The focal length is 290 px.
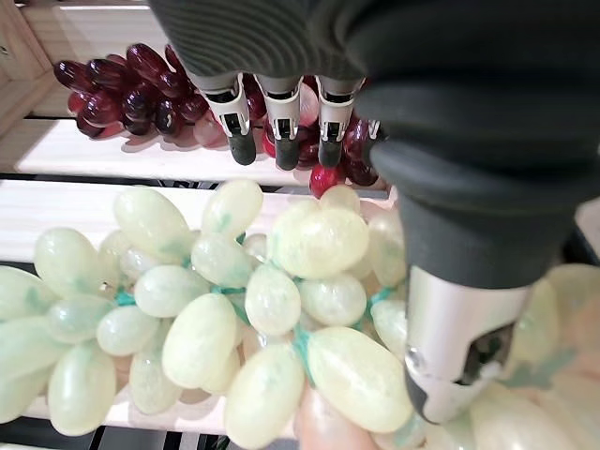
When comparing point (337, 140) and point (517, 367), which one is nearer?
point (517, 367)

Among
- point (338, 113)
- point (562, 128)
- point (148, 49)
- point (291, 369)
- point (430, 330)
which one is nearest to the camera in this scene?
point (562, 128)

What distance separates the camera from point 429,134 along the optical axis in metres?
0.046

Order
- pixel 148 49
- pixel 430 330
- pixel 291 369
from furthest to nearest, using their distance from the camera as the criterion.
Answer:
1. pixel 148 49
2. pixel 291 369
3. pixel 430 330

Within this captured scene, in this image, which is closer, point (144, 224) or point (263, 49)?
point (263, 49)

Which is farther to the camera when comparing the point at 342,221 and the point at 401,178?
the point at 342,221

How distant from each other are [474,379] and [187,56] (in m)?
0.106

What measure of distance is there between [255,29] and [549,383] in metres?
0.114

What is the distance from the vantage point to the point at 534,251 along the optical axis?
0.050 meters

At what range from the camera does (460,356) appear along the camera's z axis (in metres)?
0.063

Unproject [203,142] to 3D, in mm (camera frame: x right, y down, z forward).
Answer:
(-83, -81, 242)

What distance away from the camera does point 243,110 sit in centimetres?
13.8

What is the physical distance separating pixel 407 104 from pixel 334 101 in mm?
109

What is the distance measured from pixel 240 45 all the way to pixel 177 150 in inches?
7.76

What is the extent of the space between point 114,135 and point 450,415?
299 millimetres

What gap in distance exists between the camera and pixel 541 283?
86mm

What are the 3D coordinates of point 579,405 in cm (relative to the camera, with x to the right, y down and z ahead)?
(7.0, 4.2, 7.3)

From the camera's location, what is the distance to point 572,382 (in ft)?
0.252

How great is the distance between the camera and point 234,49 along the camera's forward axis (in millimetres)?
71

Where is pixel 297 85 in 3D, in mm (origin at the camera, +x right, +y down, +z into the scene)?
(-3, -71, 135)

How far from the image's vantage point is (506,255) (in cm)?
5.1

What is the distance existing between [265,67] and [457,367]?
86 millimetres

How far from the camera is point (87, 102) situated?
0.232 metres
